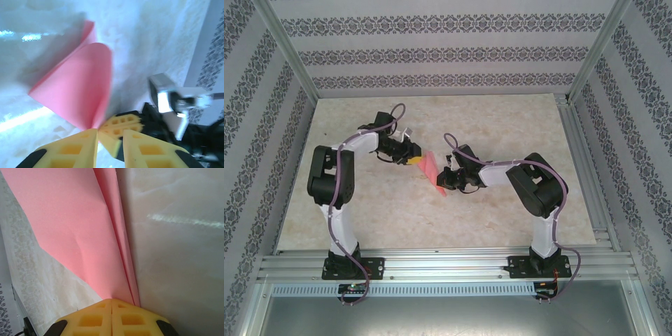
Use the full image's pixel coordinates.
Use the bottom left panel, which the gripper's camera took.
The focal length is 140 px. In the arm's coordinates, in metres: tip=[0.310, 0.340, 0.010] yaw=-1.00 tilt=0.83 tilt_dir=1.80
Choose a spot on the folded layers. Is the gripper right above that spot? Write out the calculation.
Folded layers: at (87, 238)
Where the gripper would land: (116, 303)
Error right in the picture ≈ -0.015 m
Error up in the picture ≈ 0.045 m
Picture right, in the arm's axes = (cos(yaw), sin(yaw)) = (cos(-1.00), sin(-1.00)) = (0.540, -0.841)
Picture up, in the arm's axes = (-sin(yaw), cos(yaw)) = (0.841, 0.540)
Move = error right × picture right + error up × picture up = -0.015 × (0.540, -0.841) + 0.045 × (0.841, 0.540) = (0.030, 0.037) m
Goal = tip + move = (0.310, 0.340) + (0.030, 0.037) = (0.340, 0.377) m
Length of the move = √(0.030² + 0.037²) = 0.048 m
Lined up (within 0.02 m)? 0.048 ≥ 0.02, so no
